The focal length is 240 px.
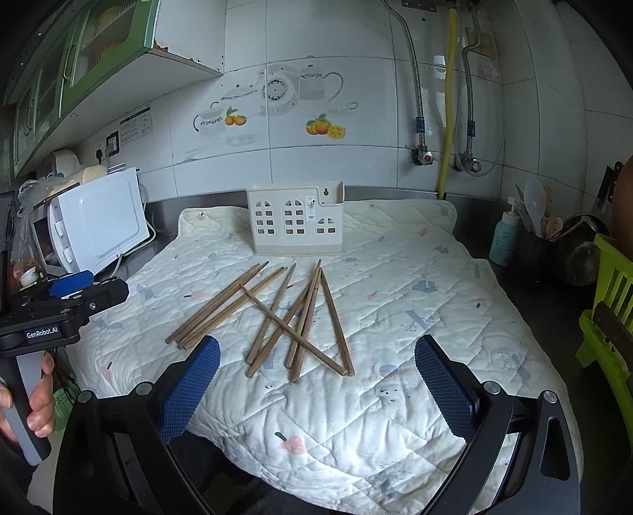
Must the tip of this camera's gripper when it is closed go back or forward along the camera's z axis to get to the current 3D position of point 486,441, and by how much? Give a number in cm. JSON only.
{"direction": "back", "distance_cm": 8.9}

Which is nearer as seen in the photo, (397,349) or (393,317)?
(397,349)

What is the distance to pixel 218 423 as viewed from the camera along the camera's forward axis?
0.196m

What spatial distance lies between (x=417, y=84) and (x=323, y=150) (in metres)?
0.300

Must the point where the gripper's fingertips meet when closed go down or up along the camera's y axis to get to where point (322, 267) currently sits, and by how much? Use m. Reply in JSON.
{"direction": "up", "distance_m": 0.040}

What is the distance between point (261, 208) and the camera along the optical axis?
468 mm

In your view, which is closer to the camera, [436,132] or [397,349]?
[397,349]

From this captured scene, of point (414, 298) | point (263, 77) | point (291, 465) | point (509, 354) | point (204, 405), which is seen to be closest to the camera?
point (291, 465)

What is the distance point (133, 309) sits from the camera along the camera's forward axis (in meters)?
0.344

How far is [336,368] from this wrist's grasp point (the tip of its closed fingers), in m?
0.140

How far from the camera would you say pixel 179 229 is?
2.211 ft

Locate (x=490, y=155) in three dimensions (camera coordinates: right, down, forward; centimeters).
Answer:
(48.6, -31.5, 49.1)

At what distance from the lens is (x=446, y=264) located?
0.441 meters

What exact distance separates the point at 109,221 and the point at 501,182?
112.3 cm

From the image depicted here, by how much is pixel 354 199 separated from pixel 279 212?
0.229m

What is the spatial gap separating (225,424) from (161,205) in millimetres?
744

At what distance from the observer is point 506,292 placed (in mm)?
355

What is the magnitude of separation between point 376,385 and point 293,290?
0.212 metres

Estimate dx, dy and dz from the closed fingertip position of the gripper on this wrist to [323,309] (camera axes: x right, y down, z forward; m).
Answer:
(0.010, 0.021, 0.218)

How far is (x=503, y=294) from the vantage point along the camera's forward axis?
1.134 ft

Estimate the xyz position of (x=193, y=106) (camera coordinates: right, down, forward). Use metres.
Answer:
(-0.356, -0.475, 0.529)

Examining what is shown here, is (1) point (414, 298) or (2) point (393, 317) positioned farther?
(1) point (414, 298)

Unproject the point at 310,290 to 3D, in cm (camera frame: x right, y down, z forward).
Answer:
(-0.8, 3.3, 37.6)

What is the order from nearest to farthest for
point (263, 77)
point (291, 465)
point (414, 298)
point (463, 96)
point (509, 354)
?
point (291, 465)
point (509, 354)
point (414, 298)
point (463, 96)
point (263, 77)

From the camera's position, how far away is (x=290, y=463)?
186 millimetres

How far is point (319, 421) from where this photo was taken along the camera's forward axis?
197 millimetres

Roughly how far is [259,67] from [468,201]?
66.7 centimetres
